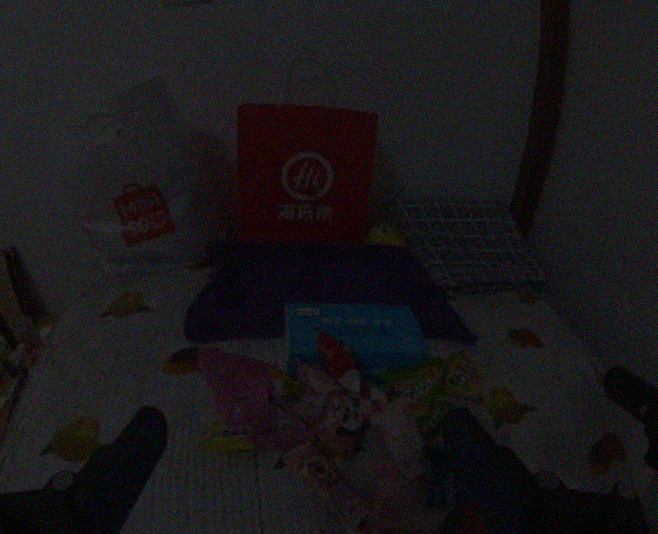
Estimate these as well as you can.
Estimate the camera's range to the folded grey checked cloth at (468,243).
65.9 cm
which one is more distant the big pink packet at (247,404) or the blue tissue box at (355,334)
the blue tissue box
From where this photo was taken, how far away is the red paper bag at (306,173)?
52.9 cm
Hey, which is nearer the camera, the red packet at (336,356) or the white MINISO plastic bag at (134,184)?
the red packet
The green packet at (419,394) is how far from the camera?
30.2 cm
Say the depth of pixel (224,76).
50.7 cm
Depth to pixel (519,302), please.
57.4 cm
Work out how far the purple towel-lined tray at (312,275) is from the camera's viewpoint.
54.9 cm
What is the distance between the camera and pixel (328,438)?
27.4 cm
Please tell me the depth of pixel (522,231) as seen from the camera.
78.4 cm
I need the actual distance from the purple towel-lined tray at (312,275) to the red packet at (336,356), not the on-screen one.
27.5 cm
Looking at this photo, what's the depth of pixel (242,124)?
46.7 cm
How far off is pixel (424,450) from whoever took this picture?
26.1 cm
